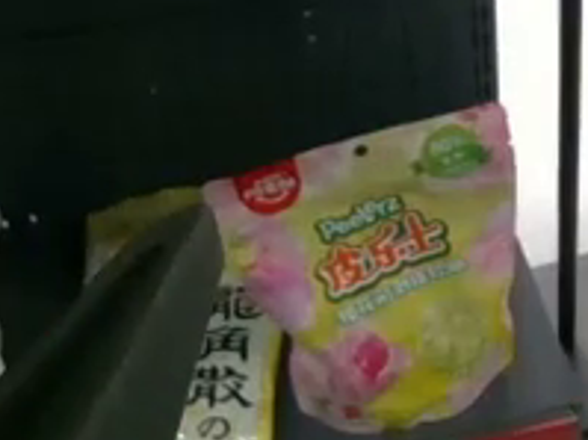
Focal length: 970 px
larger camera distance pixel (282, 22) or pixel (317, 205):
Pixel (282, 22).
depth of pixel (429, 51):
79.3cm.
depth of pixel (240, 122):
82.1cm.
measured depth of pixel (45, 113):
80.3cm.
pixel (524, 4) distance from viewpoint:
198.4cm.
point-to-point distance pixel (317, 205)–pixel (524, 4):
156.1cm.
